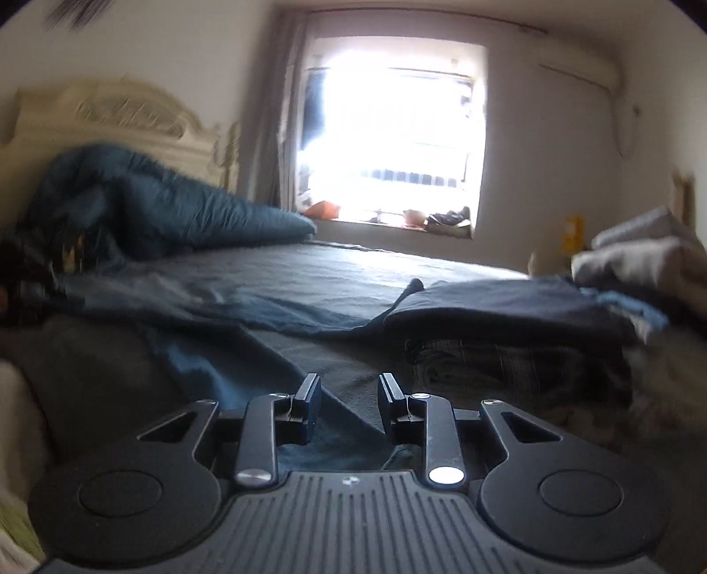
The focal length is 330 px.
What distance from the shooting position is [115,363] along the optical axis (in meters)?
0.331

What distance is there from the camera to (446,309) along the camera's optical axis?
0.271 m

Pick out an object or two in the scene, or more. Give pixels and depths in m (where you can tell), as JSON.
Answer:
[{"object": "dark blue quilt", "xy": [146, 208], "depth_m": 0.880}, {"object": "bright window", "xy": [393, 133]}, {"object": "dark bed sheet", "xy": [336, 270]}, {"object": "folded dark garment", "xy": [508, 309]}, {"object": "cream headboard", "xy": [119, 115], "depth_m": 1.030}]

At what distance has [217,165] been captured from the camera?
6.228ft

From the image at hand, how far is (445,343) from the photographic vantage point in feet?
0.898

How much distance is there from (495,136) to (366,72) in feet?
3.913

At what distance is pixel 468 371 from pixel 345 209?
8.351 ft

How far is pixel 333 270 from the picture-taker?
1039mm

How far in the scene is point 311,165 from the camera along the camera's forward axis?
8.437 ft

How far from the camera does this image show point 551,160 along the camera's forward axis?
6.213 ft

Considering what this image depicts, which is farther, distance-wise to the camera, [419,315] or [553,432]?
[419,315]

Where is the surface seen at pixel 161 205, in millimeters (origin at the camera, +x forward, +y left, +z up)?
(932, 633, 308)

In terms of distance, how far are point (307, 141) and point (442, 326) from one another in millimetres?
2550

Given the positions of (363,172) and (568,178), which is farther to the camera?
(363,172)

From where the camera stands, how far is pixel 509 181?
202.0 cm

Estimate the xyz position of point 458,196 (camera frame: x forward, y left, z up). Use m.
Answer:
(2.429, -0.849, 0.808)

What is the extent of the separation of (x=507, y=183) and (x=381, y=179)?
3.329 ft
